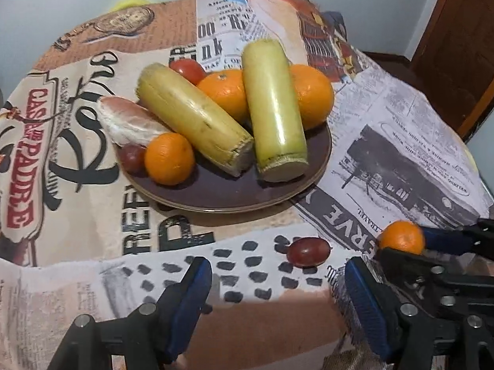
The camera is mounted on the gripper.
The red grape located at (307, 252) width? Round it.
about 2 cm
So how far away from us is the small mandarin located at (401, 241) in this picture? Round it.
about 15 cm
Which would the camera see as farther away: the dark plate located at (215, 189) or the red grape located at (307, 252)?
the dark plate
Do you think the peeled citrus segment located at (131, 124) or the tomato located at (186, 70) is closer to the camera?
the peeled citrus segment
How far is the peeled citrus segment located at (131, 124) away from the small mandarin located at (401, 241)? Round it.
about 22 cm
